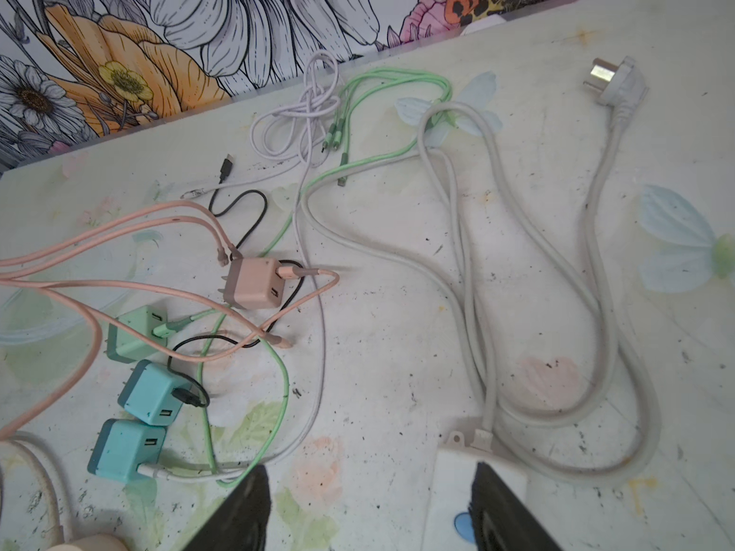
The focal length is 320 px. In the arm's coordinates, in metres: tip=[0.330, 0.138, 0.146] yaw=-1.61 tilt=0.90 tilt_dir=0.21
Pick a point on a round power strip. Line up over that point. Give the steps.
Round power strip: pixel (96, 546)
Going straight down, the gripper lands at: (426, 459)
Offset right in the image ~ -0.253 m
Offset up in the image ~ -0.059 m
Image right, in the arm's axes = (cos(yaw), sin(yaw)) = (cos(-1.61), sin(-1.61)) = (-0.039, -0.999)
Image up, in the arm's axes = (-sin(yaw), cos(yaw)) = (0.999, -0.039)
Move = offset right * image right + offset up * image up = -0.253 * (-0.039, -0.999) + (-0.059) * (0.999, -0.039) = (-0.049, 0.255) m
Goal = tip + move = (0.330, 0.138) + (-0.049, 0.255) = (0.281, 0.393) m
Distance to move = sqrt((-0.049)**2 + 0.255**2) = 0.260 m
Lined up before the move (within 0.02 m)? 0.260 >= 0.02, so no
